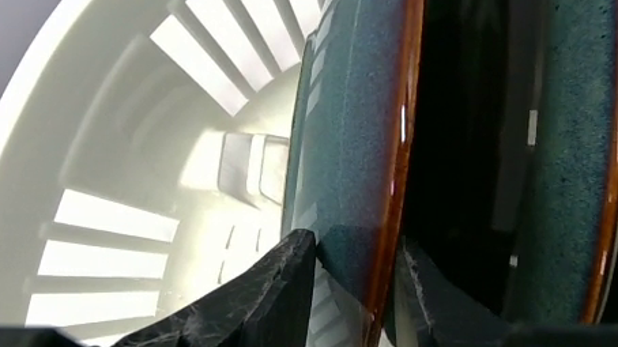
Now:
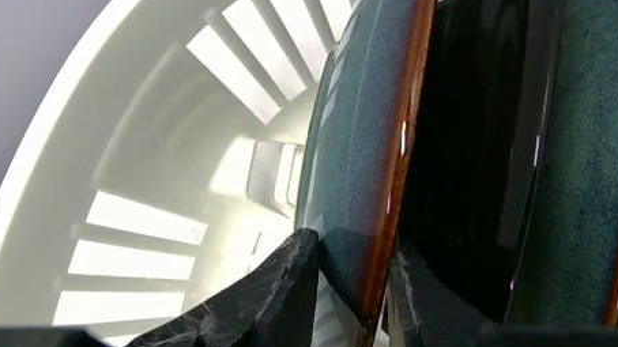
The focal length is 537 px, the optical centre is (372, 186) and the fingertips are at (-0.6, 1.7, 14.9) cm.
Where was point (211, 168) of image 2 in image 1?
[180, 162]
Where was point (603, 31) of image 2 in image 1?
[574, 5]
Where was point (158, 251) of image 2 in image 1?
[130, 249]
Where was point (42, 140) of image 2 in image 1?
[6, 136]
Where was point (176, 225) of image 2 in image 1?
[147, 222]
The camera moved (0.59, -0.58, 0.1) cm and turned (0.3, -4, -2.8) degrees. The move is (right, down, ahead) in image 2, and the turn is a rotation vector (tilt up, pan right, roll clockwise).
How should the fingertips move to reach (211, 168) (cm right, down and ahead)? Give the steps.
Match in image 1: (180, 162)
Lens distortion: small, but there's too little parallax to triangulate reliably
Estimated depth ≈ 30.3 cm
Right of the camera = (x − centre x) × depth ÷ focal length = (211 − 372) × 30.3 ÷ 537 = -9.1 cm
Down from the camera = (y − centre y) × depth ÷ focal length = (168 − 186) × 30.3 ÷ 537 = -1.0 cm
From the fingertips = (right, down, depth) − fingertips = (-9.1, -1.0, 30.3) − (-0.6, 1.7, 14.9) = (-8.5, -2.7, 15.4) cm
Would closing now pinch that exact spot? no
